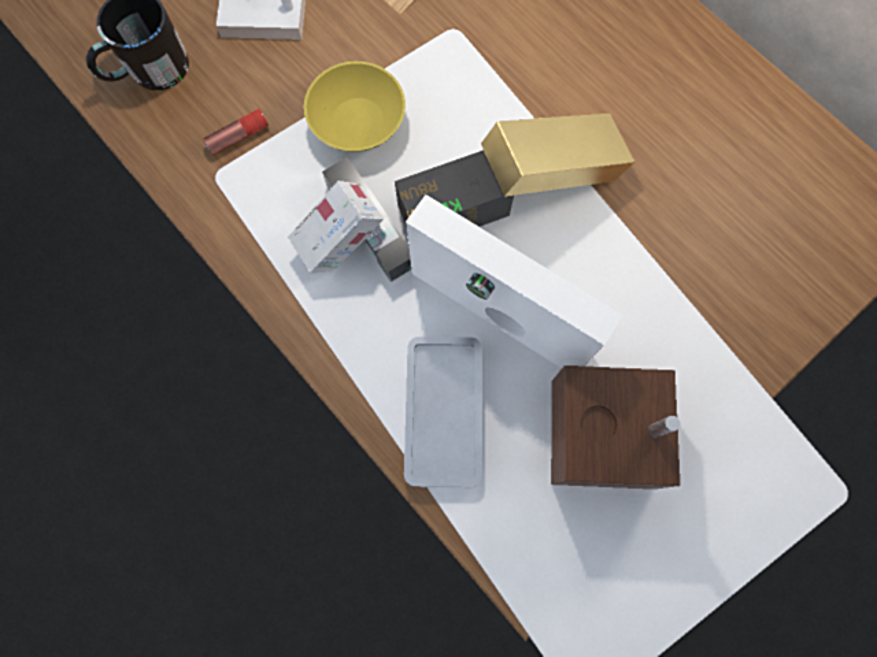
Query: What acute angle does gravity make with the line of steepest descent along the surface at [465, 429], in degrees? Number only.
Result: 90
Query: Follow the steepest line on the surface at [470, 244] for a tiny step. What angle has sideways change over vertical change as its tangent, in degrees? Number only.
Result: 90
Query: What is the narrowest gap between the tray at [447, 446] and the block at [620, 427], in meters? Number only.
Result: 0.07
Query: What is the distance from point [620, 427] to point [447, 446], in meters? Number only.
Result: 0.17
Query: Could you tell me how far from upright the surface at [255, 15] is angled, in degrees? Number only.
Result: 90
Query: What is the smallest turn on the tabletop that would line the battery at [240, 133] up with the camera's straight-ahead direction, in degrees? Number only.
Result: 58
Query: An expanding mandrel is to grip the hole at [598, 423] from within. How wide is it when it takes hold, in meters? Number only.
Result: 0.03
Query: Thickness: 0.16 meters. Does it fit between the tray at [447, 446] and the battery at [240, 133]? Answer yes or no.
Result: Yes.
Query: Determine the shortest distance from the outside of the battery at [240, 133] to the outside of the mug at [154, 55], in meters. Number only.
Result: 0.09
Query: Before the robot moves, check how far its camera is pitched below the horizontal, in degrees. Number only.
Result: 75
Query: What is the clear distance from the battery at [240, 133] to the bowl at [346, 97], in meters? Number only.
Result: 0.05
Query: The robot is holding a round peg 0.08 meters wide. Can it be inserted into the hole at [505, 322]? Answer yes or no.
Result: No.
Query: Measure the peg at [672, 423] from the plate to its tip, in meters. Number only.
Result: 0.05
